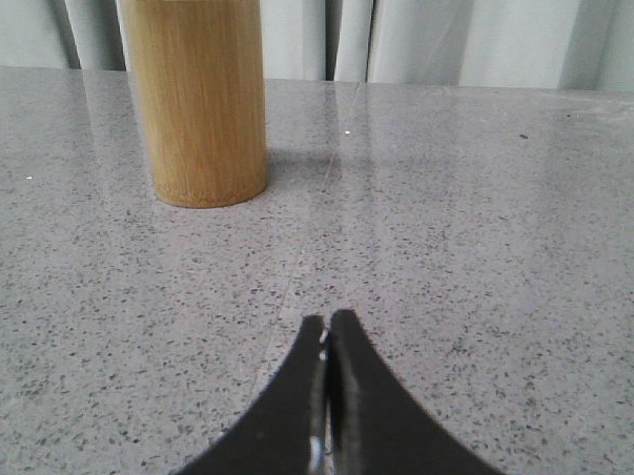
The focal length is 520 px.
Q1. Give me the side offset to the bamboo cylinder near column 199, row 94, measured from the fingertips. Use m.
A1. left: 0.080 meters

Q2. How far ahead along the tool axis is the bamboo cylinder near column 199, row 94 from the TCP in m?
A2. 0.211 meters

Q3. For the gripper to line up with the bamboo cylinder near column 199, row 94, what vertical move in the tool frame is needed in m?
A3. up: 0.028 meters

